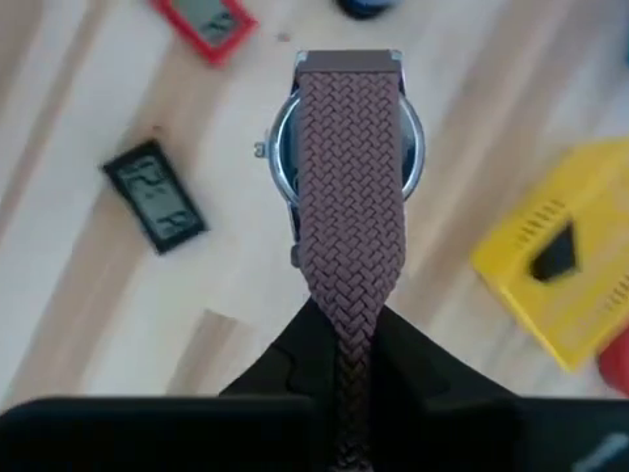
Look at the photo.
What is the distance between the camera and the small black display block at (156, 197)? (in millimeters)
about 243 mm

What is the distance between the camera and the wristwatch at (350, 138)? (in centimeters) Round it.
about 9 cm

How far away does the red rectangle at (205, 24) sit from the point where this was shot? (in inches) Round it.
about 9 in

